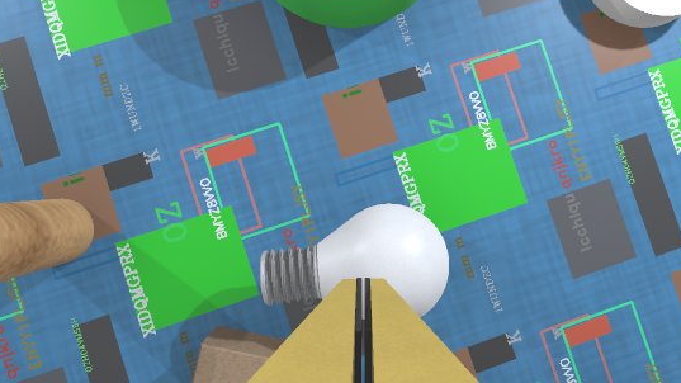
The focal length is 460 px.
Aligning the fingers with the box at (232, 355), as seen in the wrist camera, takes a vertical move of 6.3 cm down.
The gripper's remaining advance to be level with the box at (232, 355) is 7.6 cm.
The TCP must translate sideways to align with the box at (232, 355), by 6.1 cm to the left.
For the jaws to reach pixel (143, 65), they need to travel 11.8 cm to the left, 7.1 cm up and 13.1 cm forward.
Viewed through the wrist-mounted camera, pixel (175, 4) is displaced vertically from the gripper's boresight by 10.4 cm up.
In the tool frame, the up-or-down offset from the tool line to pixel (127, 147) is 2.8 cm up.
